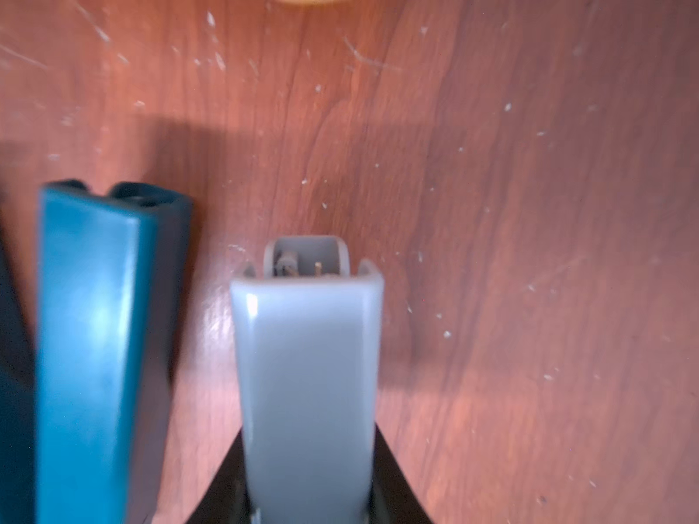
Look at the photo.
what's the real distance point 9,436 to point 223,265 3.3 inches
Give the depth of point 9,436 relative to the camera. 3.3 inches
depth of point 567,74 4.1 inches
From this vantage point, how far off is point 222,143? 3.6 inches
